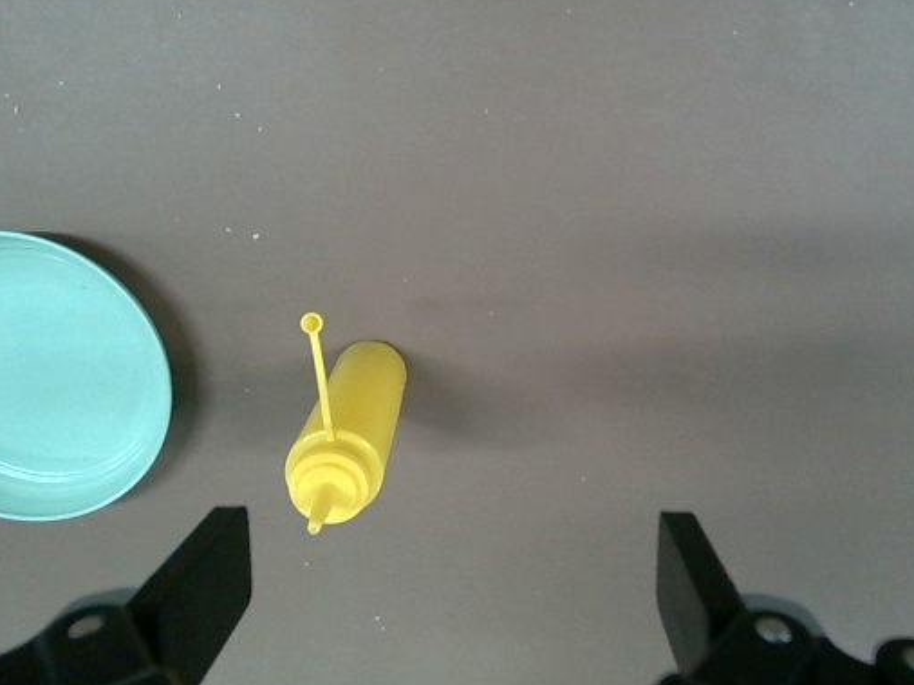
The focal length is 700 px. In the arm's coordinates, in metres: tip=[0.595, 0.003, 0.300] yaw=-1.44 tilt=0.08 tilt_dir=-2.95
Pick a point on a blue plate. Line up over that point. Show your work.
Blue plate: pixel (46, 365)
Where the gripper would land: (482, 272)
Gap right in the picture ≈ -0.293 m
Gap up in the picture ≈ -0.059 m
Picture right, in the arm's axes = (cos(yaw), sin(yaw)) = (cos(-1.44), sin(-1.44)) = (0.130, -0.991)
Picture up, in the arm's axes = (-sin(yaw), cos(yaw)) = (0.991, 0.130)
Move = gap right · picture right + gap up · picture up = -0.293 · (0.130, -0.991) + (-0.059) · (0.991, 0.130) = (-0.097, 0.283) m
Target = tip + move = (0.595, 0.003) + (-0.097, 0.283) = (0.498, 0.286) m
Length of the move = √((-0.097)² + 0.283²) = 0.299 m
Lined up already (within 0.02 m)? 0.299 ≥ 0.02, so no
